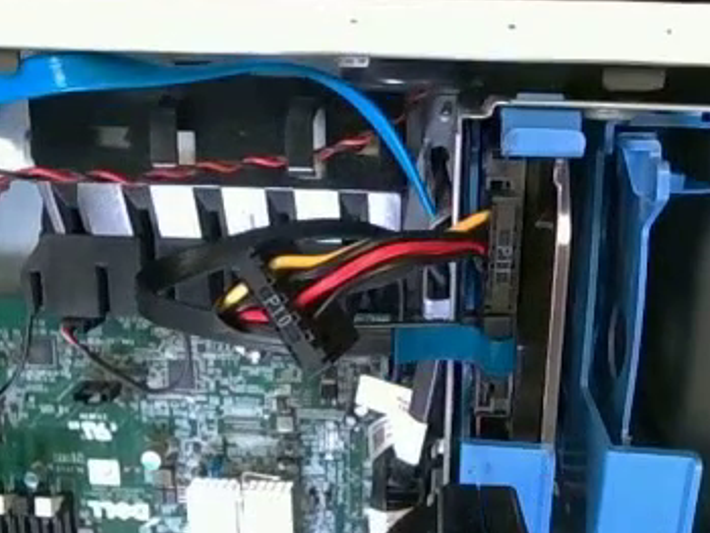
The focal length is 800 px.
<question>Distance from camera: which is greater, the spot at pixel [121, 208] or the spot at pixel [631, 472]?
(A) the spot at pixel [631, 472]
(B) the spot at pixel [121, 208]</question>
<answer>(B) the spot at pixel [121, 208]</answer>
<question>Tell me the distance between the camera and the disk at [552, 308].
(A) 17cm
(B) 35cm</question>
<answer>(A) 17cm</answer>
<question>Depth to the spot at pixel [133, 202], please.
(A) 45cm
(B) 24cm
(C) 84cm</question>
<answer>(B) 24cm</answer>
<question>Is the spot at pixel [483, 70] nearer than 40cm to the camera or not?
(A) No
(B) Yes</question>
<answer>(B) Yes</answer>
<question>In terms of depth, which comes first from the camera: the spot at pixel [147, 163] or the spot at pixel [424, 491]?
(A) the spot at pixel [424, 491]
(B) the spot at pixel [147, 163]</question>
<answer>(B) the spot at pixel [147, 163]</answer>
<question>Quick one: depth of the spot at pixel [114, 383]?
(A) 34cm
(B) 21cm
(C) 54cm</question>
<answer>(A) 34cm</answer>
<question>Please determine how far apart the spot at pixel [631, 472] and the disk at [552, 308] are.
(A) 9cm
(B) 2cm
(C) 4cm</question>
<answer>(C) 4cm</answer>
